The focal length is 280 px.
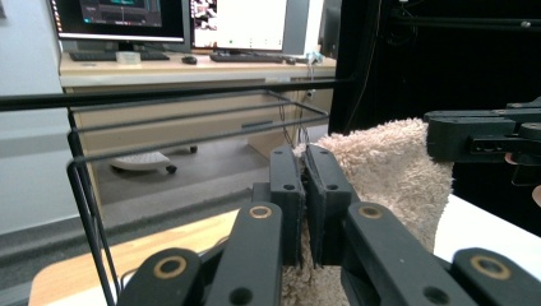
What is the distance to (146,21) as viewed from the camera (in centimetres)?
147.7

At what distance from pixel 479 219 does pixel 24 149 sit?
1493mm

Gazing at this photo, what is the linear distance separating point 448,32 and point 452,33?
0.064ft

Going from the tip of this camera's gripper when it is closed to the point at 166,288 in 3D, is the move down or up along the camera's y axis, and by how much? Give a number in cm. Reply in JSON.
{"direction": "down", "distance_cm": 1.7}

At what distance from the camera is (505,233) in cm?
53.6

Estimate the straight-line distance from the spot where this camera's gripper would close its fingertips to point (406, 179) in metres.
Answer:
0.085

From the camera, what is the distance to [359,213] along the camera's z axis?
69 millimetres

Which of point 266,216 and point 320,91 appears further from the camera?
point 320,91

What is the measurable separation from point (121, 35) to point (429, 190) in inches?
66.19

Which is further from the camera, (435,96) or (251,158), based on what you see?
(251,158)

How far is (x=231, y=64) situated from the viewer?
4.985ft

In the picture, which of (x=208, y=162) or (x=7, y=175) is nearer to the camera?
(x=7, y=175)

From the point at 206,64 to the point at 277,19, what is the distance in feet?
2.118

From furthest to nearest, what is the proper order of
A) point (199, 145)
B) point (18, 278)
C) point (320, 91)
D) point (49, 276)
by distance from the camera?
point (199, 145)
point (320, 91)
point (18, 278)
point (49, 276)

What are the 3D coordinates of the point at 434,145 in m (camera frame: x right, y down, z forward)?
(0.093, -0.004, 0.156)

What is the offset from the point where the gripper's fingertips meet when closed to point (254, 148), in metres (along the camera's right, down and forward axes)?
(-0.144, -0.046, 2.168)

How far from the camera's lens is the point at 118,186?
164.6 centimetres

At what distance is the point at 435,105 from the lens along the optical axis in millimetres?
1377

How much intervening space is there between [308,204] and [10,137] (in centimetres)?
137.6

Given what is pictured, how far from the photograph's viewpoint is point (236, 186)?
5.748 feet

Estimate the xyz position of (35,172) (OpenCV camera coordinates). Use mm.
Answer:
(-963, 80, 1122)

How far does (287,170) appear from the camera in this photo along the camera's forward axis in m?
0.093

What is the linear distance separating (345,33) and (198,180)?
47.57 inches

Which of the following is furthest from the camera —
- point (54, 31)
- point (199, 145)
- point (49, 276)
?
point (199, 145)

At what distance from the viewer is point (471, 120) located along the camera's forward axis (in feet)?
0.492

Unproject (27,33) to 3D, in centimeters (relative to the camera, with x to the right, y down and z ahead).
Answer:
(-84.4, -41.5, 95.4)

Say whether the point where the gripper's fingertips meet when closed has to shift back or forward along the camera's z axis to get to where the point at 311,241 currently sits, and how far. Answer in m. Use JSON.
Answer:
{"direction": "back", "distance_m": 0.026}
